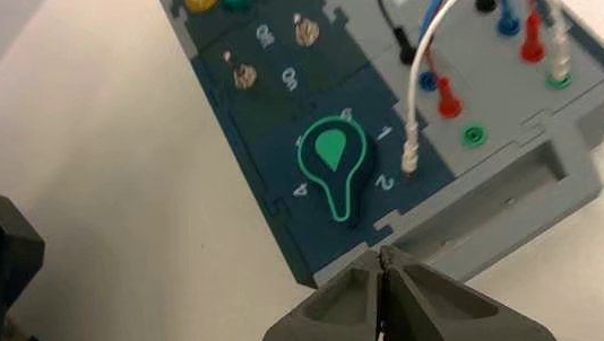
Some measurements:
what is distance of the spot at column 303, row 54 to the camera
33.1cm or so.
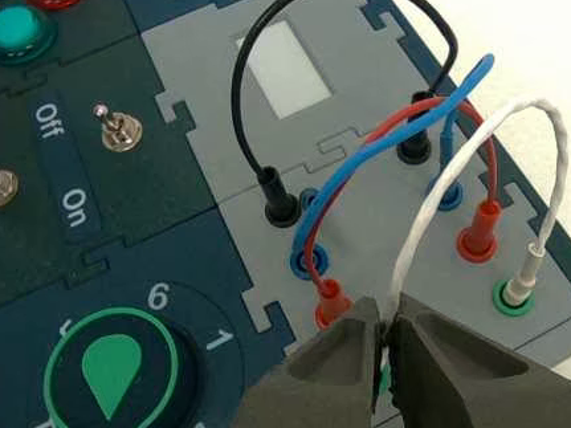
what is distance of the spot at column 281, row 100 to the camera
23.7cm or so.
